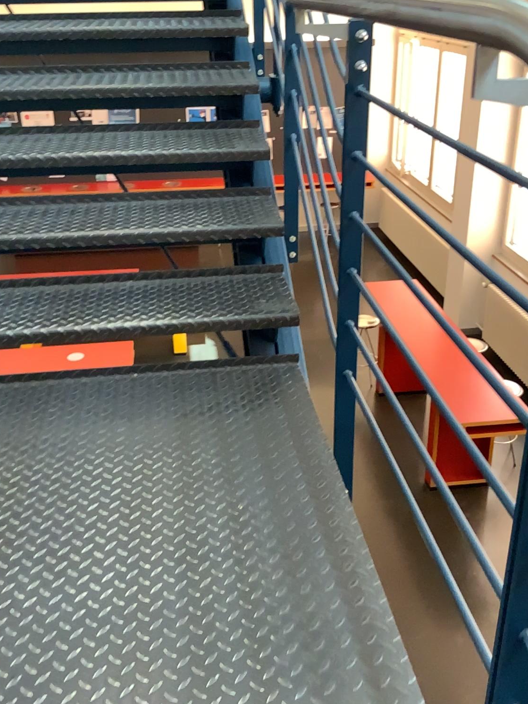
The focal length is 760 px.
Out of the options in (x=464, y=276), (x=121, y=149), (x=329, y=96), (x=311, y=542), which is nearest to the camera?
(x=464, y=276)

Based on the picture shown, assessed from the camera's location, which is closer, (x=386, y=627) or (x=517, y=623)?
(x=517, y=623)

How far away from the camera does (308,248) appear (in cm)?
213

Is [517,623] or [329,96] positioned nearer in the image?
[517,623]

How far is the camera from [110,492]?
1.66m

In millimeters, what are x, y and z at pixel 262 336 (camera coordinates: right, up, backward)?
(-5, 44, -2195)

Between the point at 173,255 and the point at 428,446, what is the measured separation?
1.31 metres

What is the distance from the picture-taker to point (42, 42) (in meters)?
2.90

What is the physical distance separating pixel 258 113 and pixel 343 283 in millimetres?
1068

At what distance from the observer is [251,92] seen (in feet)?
8.71

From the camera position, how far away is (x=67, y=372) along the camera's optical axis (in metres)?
2.11

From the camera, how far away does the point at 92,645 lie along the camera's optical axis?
1.29 meters

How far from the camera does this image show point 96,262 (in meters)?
2.35

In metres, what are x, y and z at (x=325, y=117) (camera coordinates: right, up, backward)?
(0.16, 0.61, -1.93)

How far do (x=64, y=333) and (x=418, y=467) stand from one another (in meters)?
1.10

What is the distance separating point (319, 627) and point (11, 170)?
6.18 ft

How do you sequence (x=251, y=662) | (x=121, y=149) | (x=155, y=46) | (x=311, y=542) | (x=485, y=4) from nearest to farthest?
(x=485, y=4), (x=251, y=662), (x=311, y=542), (x=121, y=149), (x=155, y=46)

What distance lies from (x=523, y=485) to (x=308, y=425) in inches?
40.1

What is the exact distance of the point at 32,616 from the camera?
1.35 meters

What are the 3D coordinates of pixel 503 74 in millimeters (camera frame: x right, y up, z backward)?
(220, 255, -685)

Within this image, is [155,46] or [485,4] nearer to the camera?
[485,4]

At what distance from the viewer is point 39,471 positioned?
1.73m

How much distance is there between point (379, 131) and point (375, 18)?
46cm
